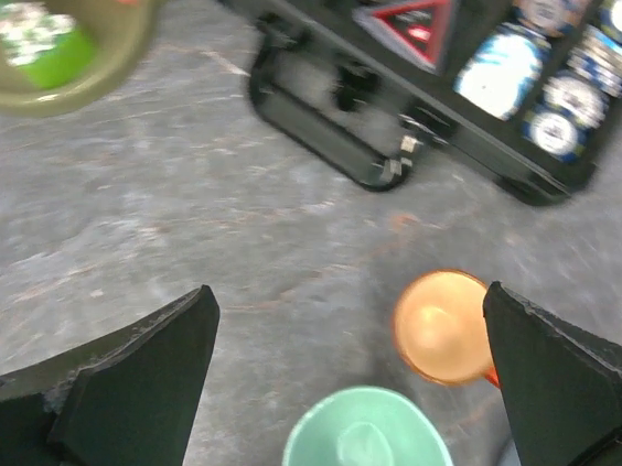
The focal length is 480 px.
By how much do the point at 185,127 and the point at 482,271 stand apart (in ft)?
0.776

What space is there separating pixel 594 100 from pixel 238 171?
250mm

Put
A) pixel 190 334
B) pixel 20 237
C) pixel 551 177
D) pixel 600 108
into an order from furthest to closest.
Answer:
pixel 20 237
pixel 600 108
pixel 551 177
pixel 190 334

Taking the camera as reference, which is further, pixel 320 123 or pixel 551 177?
pixel 320 123

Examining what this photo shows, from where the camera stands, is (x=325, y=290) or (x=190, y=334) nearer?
(x=190, y=334)

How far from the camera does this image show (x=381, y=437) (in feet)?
0.959

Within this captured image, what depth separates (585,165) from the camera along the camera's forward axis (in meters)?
0.288

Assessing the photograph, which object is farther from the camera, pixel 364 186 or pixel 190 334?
pixel 364 186

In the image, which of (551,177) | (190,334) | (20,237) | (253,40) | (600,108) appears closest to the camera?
(190,334)

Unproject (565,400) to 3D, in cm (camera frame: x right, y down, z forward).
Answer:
(5.0, 3.3, 8.9)

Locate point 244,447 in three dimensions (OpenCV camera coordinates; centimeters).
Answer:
(-4.1, 13.5, 30.1)

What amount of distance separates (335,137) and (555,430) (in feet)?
0.845

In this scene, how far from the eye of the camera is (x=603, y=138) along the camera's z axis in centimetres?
29.2

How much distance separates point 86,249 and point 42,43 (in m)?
0.139

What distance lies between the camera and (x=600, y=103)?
30.6 centimetres

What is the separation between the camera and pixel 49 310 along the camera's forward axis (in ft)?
1.074

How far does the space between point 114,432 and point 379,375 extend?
0.240 meters

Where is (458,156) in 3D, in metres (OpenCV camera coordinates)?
(0.105, -0.054, 0.331)

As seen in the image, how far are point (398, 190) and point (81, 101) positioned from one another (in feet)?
0.775

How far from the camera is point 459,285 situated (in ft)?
0.873

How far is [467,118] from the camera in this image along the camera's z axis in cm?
29.6

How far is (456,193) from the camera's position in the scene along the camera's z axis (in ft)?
1.108

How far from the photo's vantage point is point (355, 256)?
32.9 centimetres
